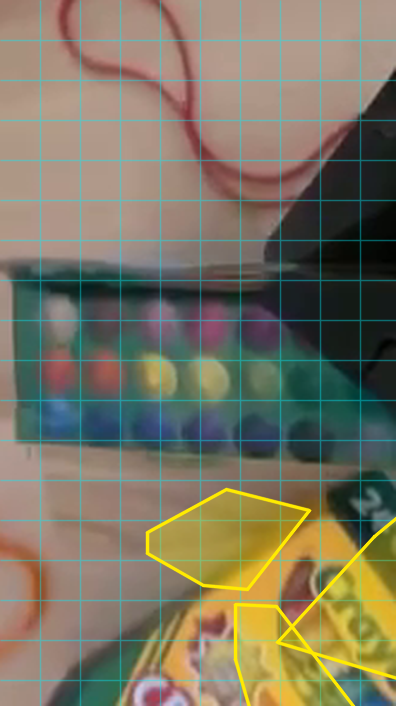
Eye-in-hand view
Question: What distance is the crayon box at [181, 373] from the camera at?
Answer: about 11.8 centimeters

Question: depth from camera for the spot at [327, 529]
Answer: about 19.7 centimeters

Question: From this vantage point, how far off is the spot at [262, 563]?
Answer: about 20.0 centimeters

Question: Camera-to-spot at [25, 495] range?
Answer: about 23.6 centimeters

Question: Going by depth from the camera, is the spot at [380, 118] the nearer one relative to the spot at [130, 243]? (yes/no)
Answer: yes

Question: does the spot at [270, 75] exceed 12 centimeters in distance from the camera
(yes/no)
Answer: yes

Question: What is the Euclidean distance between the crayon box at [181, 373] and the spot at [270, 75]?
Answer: about 13.3 centimeters

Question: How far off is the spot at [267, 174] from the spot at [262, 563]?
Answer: about 10.6 centimeters

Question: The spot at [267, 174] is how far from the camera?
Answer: about 22.2 centimeters

